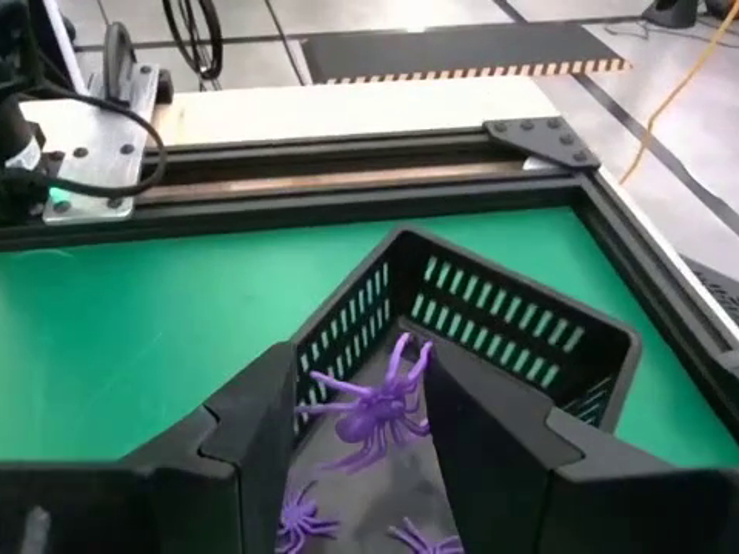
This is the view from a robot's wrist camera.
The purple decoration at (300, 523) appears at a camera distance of 7.7 inches.
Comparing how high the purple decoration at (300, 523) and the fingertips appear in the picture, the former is lower.
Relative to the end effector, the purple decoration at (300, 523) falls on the left.
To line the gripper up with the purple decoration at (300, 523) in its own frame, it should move 0.6 inches left and 4.0 inches down.
